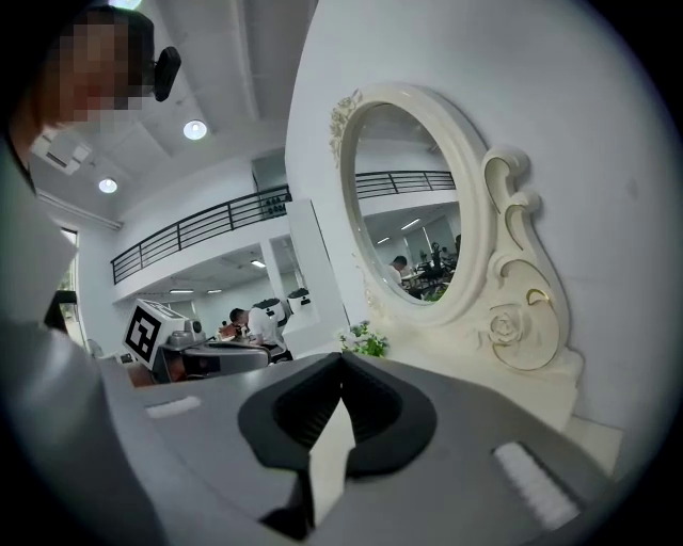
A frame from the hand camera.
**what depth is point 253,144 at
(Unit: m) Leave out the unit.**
3.452

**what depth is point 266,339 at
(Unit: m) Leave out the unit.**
2.154

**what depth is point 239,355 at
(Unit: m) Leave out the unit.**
0.156

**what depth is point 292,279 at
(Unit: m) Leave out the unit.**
4.288

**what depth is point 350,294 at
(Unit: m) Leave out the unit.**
1.136

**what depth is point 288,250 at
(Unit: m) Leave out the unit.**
4.139

